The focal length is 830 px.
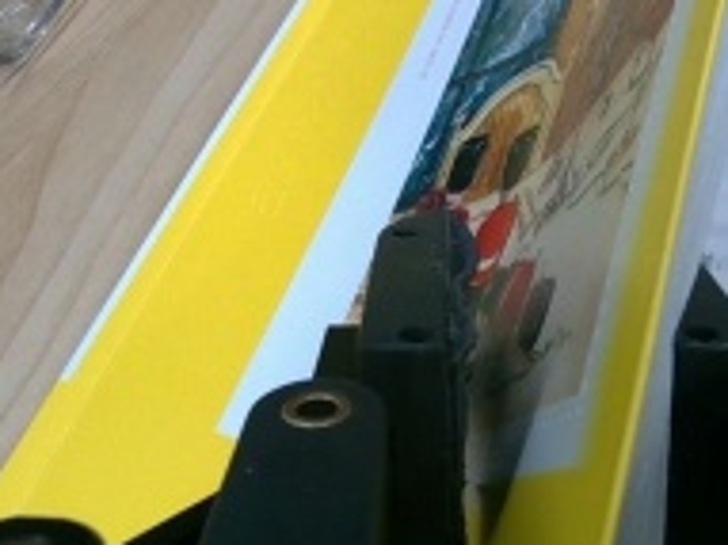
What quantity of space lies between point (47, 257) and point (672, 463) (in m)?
0.159

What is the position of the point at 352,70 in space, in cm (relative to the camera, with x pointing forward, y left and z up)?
(20.1, 0.2, 4.8)

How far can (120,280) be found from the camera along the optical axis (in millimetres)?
189

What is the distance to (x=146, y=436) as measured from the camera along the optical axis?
0.161 meters

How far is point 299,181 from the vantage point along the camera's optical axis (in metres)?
0.186

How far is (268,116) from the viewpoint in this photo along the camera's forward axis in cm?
19.8

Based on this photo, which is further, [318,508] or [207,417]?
[207,417]

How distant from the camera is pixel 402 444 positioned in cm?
8.2

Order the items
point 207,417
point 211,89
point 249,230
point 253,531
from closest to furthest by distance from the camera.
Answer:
point 253,531 → point 207,417 → point 249,230 → point 211,89

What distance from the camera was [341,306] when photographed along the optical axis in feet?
0.542

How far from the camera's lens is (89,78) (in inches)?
8.94

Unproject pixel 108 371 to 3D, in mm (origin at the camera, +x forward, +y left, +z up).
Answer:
(172, 50, -20)

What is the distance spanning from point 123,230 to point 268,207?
0.119 ft

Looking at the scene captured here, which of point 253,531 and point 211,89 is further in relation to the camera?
point 211,89

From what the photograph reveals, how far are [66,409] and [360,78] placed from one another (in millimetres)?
97

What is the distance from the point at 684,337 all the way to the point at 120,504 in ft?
0.372

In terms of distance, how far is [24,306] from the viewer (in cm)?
19.3

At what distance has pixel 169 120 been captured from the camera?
0.211m

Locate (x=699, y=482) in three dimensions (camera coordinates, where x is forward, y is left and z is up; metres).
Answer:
(0.078, -0.033, -0.021)

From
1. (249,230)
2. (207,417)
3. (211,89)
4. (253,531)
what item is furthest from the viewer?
(211,89)

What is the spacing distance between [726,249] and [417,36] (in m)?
0.092

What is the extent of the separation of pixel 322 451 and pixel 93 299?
0.427ft

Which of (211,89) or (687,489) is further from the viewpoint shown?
(211,89)
